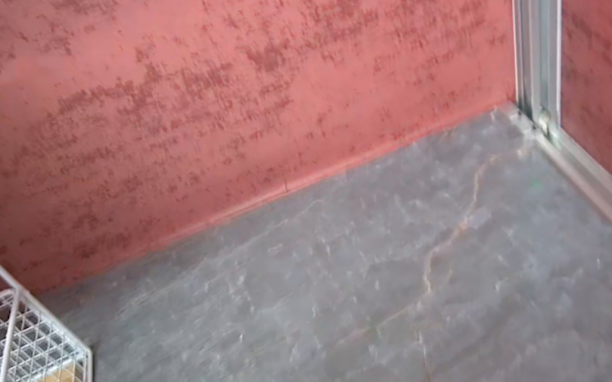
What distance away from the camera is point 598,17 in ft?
1.318

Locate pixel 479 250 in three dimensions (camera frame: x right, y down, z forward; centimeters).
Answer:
(13.7, 4.3, 38.0)

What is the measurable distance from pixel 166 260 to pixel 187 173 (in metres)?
0.079

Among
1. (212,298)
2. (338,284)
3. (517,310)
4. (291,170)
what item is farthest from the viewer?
(291,170)

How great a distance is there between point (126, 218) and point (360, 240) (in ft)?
0.767

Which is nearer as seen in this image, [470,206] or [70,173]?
[470,206]

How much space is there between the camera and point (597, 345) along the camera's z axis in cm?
28.8

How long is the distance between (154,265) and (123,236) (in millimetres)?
57

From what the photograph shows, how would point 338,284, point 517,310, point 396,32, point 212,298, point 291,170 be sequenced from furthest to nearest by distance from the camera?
1. point 291,170
2. point 396,32
3. point 212,298
4. point 338,284
5. point 517,310

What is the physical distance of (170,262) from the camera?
49.7 centimetres

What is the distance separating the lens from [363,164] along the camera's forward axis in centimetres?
50.3

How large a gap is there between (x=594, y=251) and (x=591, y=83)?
0.569ft

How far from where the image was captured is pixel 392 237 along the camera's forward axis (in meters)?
0.422

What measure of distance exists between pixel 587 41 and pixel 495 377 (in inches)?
11.63

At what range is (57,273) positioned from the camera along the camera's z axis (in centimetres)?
54.5

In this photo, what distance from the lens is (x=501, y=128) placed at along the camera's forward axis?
0.474 m

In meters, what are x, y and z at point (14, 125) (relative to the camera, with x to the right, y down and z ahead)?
(-0.224, -0.043, 0.467)

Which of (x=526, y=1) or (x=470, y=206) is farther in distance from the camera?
(x=526, y=1)

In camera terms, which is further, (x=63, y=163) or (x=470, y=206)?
(x=63, y=163)

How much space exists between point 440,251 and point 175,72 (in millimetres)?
258

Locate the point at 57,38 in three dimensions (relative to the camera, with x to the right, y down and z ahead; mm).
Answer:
(-176, -100, 438)

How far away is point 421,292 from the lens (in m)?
0.370

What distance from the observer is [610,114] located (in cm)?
42.2
